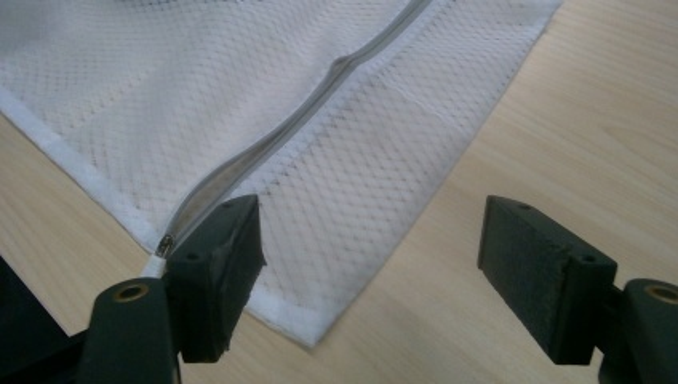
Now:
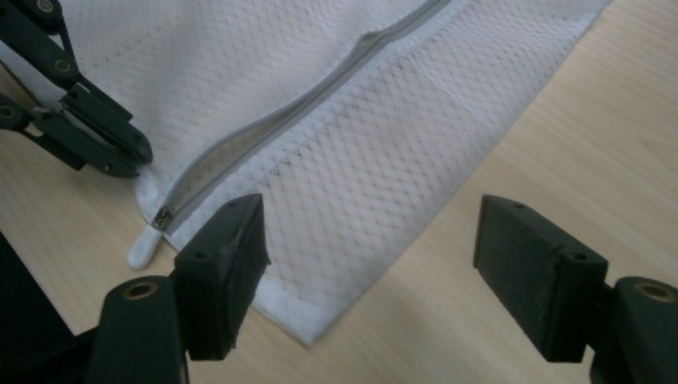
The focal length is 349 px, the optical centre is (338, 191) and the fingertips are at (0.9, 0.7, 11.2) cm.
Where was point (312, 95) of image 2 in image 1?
[293, 119]
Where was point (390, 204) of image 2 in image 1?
[375, 209]
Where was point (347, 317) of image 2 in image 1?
[346, 318]
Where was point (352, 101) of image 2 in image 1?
[330, 121]
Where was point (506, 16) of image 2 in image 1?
[465, 28]
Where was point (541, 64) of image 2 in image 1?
[502, 68]
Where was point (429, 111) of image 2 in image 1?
[402, 121]
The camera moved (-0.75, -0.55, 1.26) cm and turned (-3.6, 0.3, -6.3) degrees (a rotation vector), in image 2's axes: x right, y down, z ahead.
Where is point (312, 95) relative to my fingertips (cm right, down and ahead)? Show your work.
Match in image 1: (293, 119)
Lens distortion: small
Without the rotation = (293, 119) rotated by (3.6, -0.3, 6.3) degrees = (300, 91)
Disparity in x = 300 - 312 = -12 px
Pixels from centre = 300 - 338 = -38 px
Depth = (focal length × move right - pixels from centre × move ahead) / disparity = (349 × (-0.75) - (-38) × 1.26) / (-12) = (-261.75 - (-47.88)) / (-12) = -213.87 / (-12) = 17.8 cm
Right of the camera = (x - centre x) × depth / focal length = (312 - 338) × 17.8 / 349 = -1.3 cm
Down from the camera = (y - centre y) × depth / focal length = (95 - 191) × 17.8 / 349 = -4.9 cm
Offset = (right, down, depth) - fingertips = (-1.3, -4.9, 17.8) - (0.9, 0.7, 11.2) = (-2.2, -5.6, 6.6) cm
Between the fingers? no
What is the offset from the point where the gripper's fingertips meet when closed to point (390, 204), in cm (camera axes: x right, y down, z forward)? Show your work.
Match in image 1: (375, 209)
Lens distortion: small
Without the rotation = (375, 209) rotated by (3.6, -0.3, 6.3) degrees = (372, 191)
Disparity in x = 372 - 390 = -18 px
Pixels from centre = 372 - 338 = 34 px
Depth = (focal length × move right - pixels from centre × move ahead) / disparity = (349 × (-0.75) - 34 × 1.26) / (-18) = (-261.75 - 42.84) / (-18) = -304.59 / (-18) = 16.9 cm
Right of the camera = (x - centre x) × depth / focal length = (390 - 338) × 16.9 / 349 = 2.5 cm
Down from the camera = (y - centre y) × depth / focal length = (204 - 191) × 16.9 / 349 = 0.6 cm
Offset = (right, down, depth) - fingertips = (2.5, 0.6, 16.9) - (0.9, 0.7, 11.2) = (1.6, -0.1, 5.7) cm
Between the fingers? no
